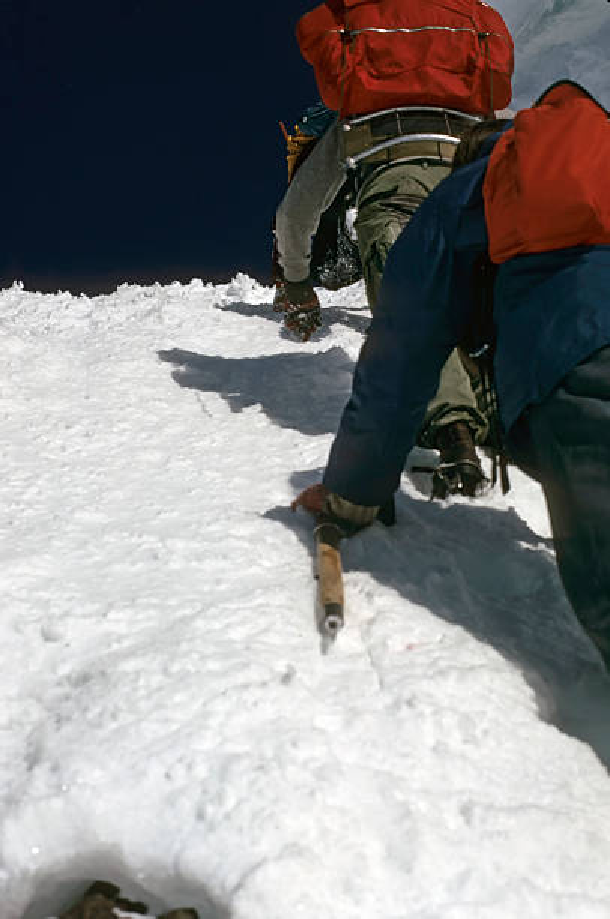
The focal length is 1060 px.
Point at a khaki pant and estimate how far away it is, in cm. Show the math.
Pixel: (376, 245)
Edge pixels: (382, 170), (478, 440)
Span in the image = sqrt((478 - 382)**2 + (440 - 170)**2) = 287 px
Physical span ~ 83.3 cm
Distance = focal length * physical span / span in the image = 1060 * 83.3 / 287 = 307.7 cm
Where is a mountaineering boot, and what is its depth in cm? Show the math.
Pixel: (457, 463)
Edge pixels: (454, 422), (459, 493)
Span in the image = sqrt((459 - 454)**2 + (493 - 422)**2) = 71 px
Physical span ~ 17.2 cm
Distance = focal length * physical span / span in the image = 1060 * 17.2 / 71 = 256.8 cm
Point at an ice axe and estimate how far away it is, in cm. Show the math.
Pixel: (329, 574)
Edge pixels: (325, 515), (332, 637)
Span in the image = sqrt((332 - 325)**2 + (637 - 515)**2) = 122 px
Physical span ~ 24.6 cm
Distance = focal length * physical span / span in the image = 1060 * 24.6 / 122 = 213.7 cm
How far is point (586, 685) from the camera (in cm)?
198.2
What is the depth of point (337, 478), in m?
2.31
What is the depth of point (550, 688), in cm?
197.5
